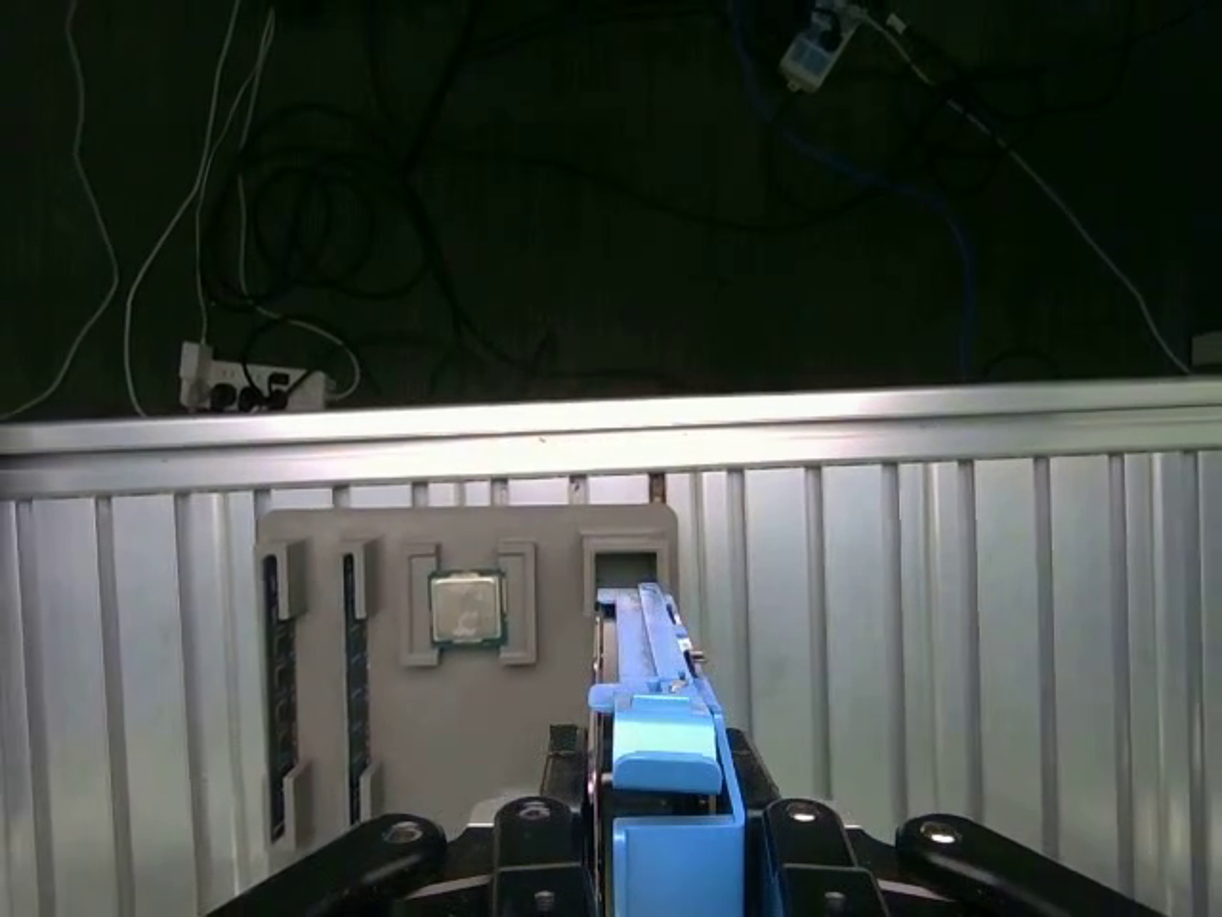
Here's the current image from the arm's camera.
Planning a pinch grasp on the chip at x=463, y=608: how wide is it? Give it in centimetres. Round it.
4
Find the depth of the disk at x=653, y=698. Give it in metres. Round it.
0.15
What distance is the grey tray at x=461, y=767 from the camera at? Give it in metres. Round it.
0.38
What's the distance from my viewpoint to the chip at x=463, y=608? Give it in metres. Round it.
0.36
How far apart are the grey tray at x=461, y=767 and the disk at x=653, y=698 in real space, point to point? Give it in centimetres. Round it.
27
